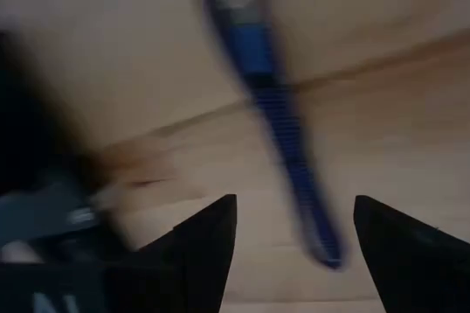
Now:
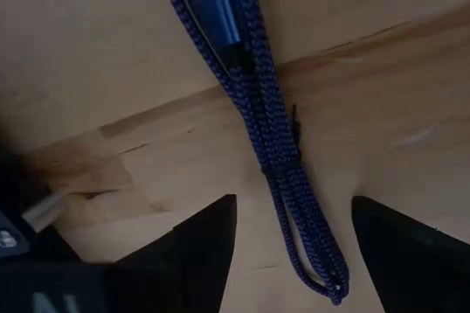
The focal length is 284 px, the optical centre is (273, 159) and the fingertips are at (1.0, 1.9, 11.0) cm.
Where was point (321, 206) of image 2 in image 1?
[326, 195]
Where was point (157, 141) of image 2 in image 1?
[197, 141]
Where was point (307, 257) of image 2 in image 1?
[314, 237]
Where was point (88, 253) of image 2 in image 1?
[138, 233]
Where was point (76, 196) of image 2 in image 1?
[131, 184]
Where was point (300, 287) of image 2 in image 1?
[309, 264]
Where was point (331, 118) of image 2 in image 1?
[332, 123]
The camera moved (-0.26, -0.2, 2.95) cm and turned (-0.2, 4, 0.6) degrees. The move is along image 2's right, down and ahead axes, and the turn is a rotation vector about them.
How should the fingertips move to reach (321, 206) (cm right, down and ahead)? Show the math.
In image 1: (326, 195)
Lens distortion: small
With the camera's turn undone = (326, 195) rotated by (0.2, -4, -0.6) degrees = (306, 193)
Parallax in x = 306 - 321 = -15 px
Pixels from centre = 306 - 273 = 33 px
Depth = (focal length × move right - pixels from centre × move ahead) / parallax = (284 × (-0.26) - 33 × 2.95) / (-15) = (-73.84 - 97.35) / (-15) = -171.19 / (-15) = 11.4 cm
Right of the camera = (x - centre x) × depth / focal length = (321 - 273) × 11.4 / 284 = 1.9 cm
Down from the camera = (y - centre y) × depth / focal length = (206 - 159) × 11.4 / 284 = 1.9 cm
From the fingertips = (right, down, depth) - fingertips = (1.9, 1.9, 11.4) - (1.0, 1.9, 11.0) = (0.9, 0.0, 0.4) cm
If I closed now, would that point be between the fingertips? yes
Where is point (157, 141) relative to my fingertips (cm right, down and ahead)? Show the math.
In image 1: (197, 141)
Lens distortion: small
With the camera's turn undone = (197, 141) rotated by (0.2, -4, -0.6) degrees = (175, 141)
Parallax in x = 175 - 157 = 18 px
Pixels from centre = 175 - 273 = -98 px
Depth = (focal length × move right - pixels from centre × move ahead) / parallax = (284 × (-0.26) - (-98) × 2.95) / 18 = (-73.84 - (-289.1)) / 18 = 215.26 / 18 = 12.0 cm
Right of the camera = (x - centre x) × depth / focal length = (157 - 273) × 12.0 / 284 = -4.9 cm
Down from the camera = (y - centre y) × depth / focal length = (141 - 159) × 12.0 / 284 = -0.8 cm
From the fingertips = (right, down, depth) - fingertips = (-4.9, -0.8, 12.0) - (1.0, 1.9, 11.0) = (-5.9, -2.7, 1.0) cm
If I closed now, would that point be between the fingertips? no
